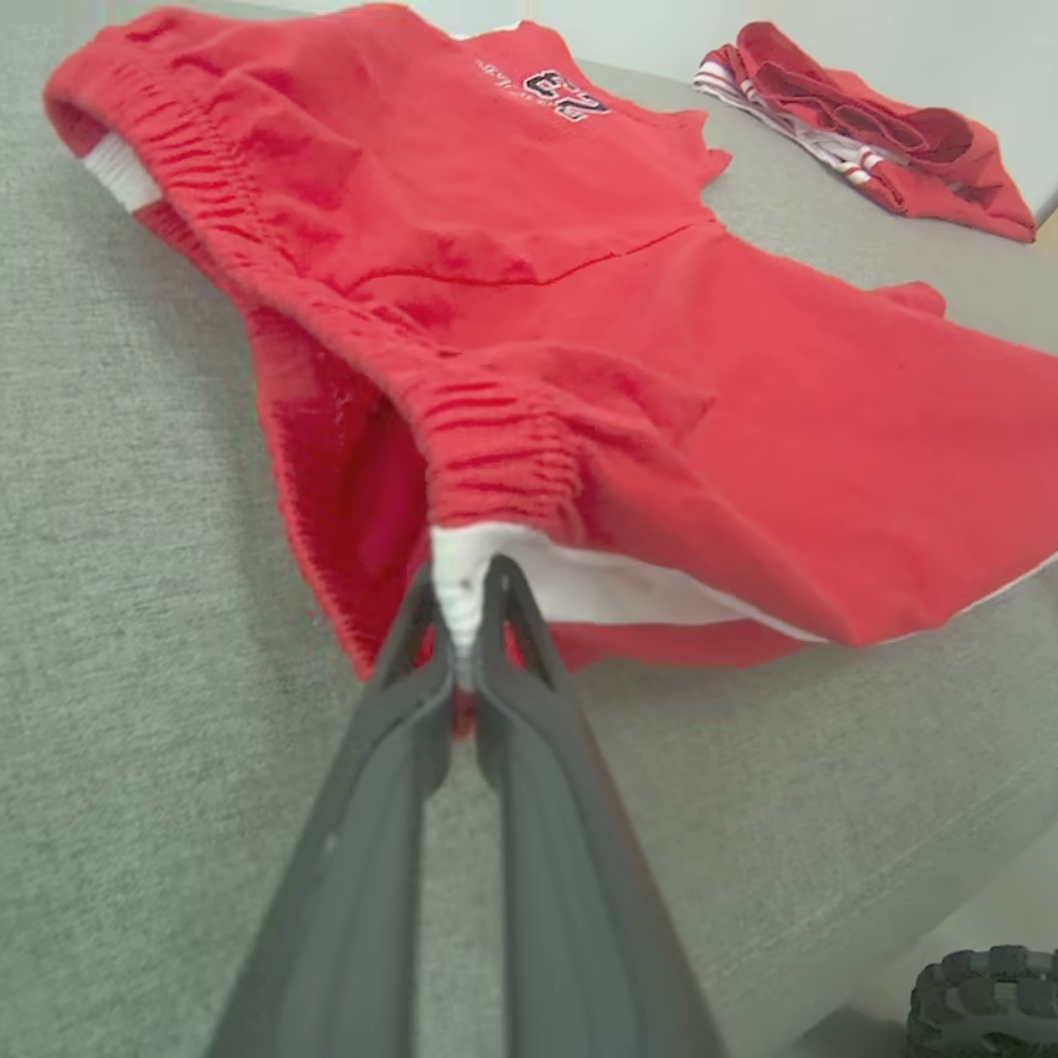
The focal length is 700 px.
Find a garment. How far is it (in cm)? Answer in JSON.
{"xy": [770, 465], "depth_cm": 22.6}
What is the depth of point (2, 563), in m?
0.133
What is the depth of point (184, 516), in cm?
15.0
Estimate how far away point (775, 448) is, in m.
0.231
